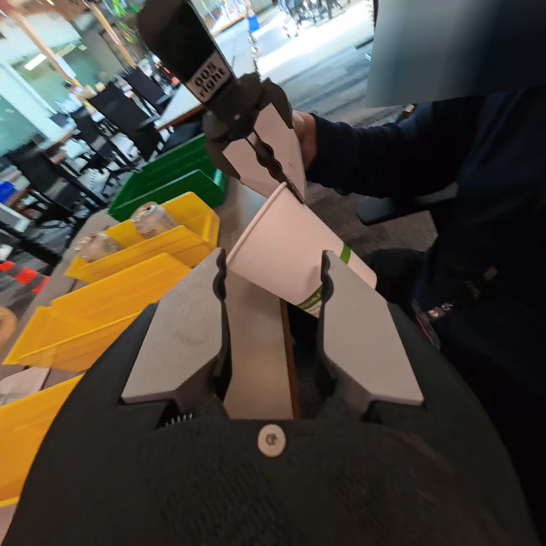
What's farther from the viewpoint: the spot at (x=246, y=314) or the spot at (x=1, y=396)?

the spot at (x=1, y=396)

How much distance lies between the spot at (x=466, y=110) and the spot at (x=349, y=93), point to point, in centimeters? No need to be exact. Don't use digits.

two hundred seventy-eight centimetres

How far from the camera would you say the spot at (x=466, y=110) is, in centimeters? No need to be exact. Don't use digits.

twenty-nine centimetres

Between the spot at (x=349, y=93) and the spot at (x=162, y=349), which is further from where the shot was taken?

the spot at (x=349, y=93)

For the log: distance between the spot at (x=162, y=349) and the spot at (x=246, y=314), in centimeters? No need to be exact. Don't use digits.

thirty centimetres

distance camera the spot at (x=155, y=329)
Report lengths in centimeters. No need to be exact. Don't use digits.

eight centimetres

